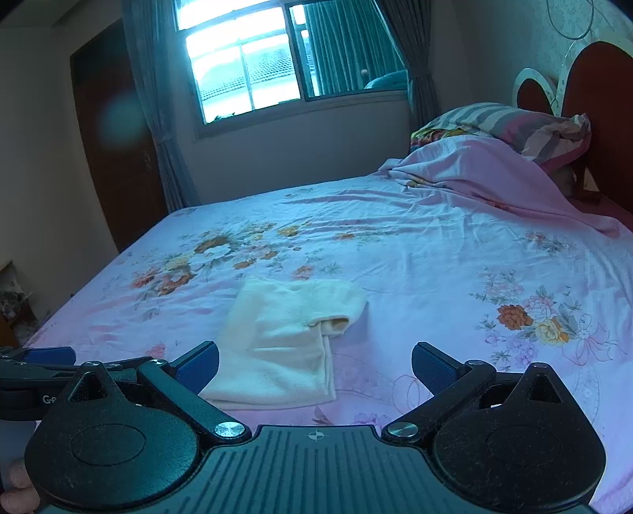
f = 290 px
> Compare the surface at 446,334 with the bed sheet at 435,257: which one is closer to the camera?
surface at 446,334
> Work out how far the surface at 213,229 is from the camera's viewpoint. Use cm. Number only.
108.6
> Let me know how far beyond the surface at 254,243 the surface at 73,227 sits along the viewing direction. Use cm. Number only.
115.2
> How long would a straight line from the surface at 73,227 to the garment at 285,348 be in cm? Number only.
274.5
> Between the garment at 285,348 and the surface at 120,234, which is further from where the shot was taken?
surface at 120,234
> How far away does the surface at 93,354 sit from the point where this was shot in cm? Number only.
50.4
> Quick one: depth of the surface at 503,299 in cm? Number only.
43.4
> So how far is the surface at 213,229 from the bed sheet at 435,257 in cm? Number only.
82.9
